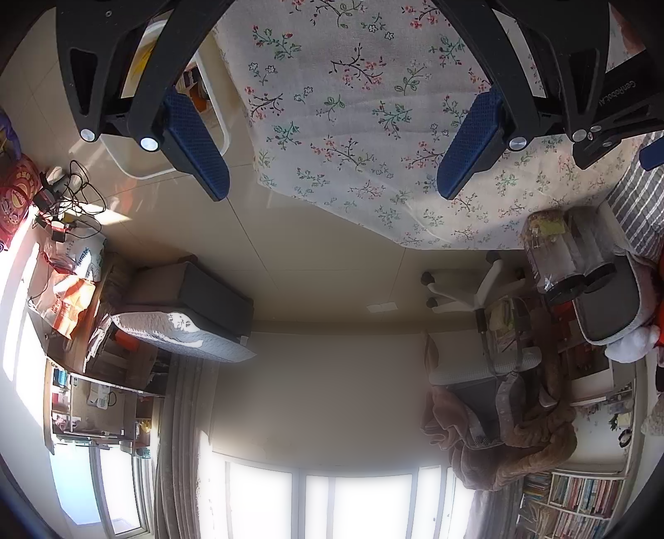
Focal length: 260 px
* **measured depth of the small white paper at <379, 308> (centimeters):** 150
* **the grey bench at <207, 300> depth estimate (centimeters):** 107
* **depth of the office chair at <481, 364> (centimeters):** 76
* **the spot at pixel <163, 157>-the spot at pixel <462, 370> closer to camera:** spot at pixel <163, 157>
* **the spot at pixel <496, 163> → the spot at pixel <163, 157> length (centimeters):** 51
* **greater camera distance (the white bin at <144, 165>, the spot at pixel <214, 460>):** spot at pixel <214, 460>
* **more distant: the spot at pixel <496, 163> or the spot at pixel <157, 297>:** spot at pixel <157, 297>
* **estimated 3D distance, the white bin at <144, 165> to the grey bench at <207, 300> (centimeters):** 86
